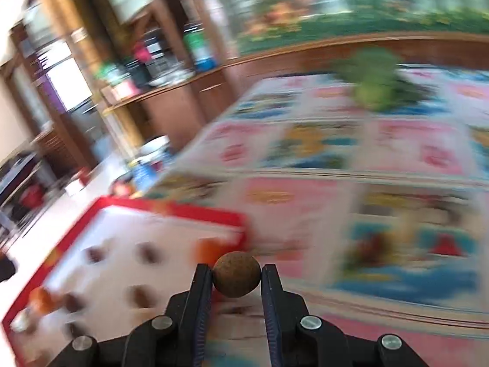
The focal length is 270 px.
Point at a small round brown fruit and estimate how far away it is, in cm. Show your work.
Pixel: (235, 274)
Edges: (236, 251), (236, 298)
Size in the image = 298 - 251 = 47 px
Real size ~ 2.2 cm
Depth = focal length * real size / size in the image = 270 * 2.2 / 47 = 12.6 cm
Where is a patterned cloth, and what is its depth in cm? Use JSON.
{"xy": [434, 213], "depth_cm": 19.8}
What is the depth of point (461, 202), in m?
0.190
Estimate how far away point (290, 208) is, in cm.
28.0
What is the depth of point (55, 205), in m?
2.933
